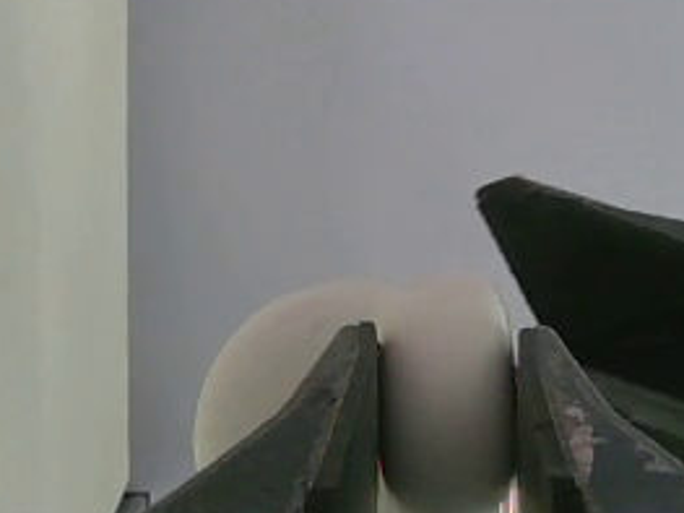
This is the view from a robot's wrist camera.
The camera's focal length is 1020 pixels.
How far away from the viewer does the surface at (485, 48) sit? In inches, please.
Roughly 30.9 inches
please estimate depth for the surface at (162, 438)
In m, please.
Roughly 0.858 meters
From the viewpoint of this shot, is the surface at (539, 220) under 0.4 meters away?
Yes
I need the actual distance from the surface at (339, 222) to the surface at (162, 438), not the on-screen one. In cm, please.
Roughly 23.0 centimeters
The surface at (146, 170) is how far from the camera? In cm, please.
Roughly 79.9 centimeters
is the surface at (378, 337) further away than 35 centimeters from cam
No
